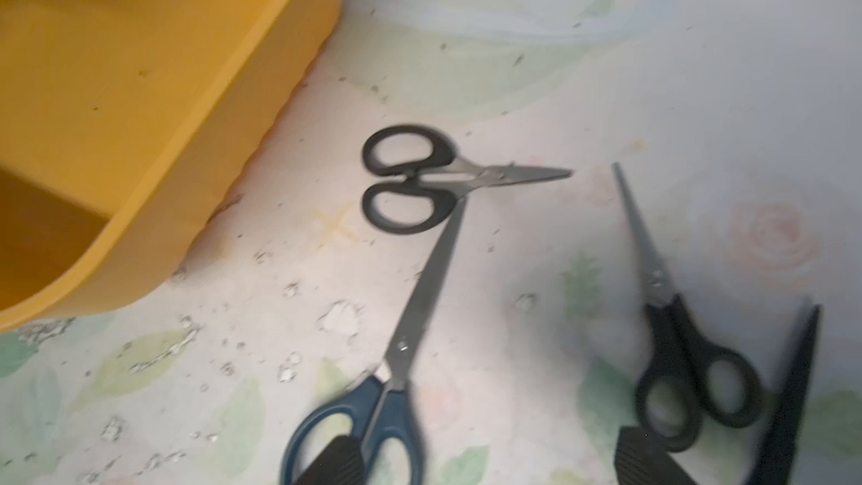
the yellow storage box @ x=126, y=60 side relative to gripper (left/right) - left
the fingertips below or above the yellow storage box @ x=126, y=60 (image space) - below
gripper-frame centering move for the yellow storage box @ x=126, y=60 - left by 20.8 centimetres, then up by 7.3 centimetres
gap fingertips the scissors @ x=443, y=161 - 15.0 centimetres
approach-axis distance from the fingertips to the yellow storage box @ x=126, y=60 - 17.3 centimetres
